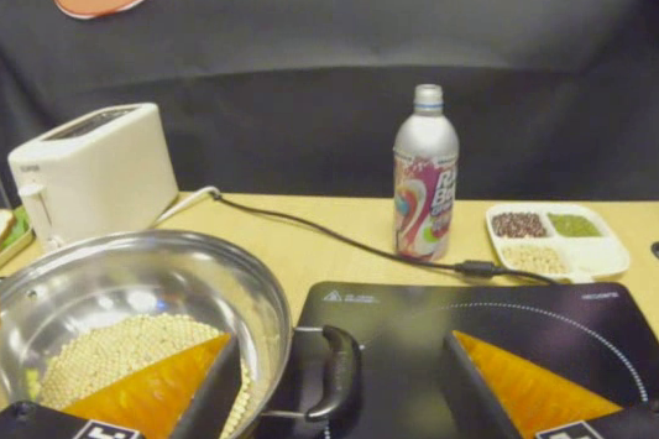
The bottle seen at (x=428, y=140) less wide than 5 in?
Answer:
yes
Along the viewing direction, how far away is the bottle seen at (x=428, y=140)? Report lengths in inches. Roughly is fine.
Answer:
14
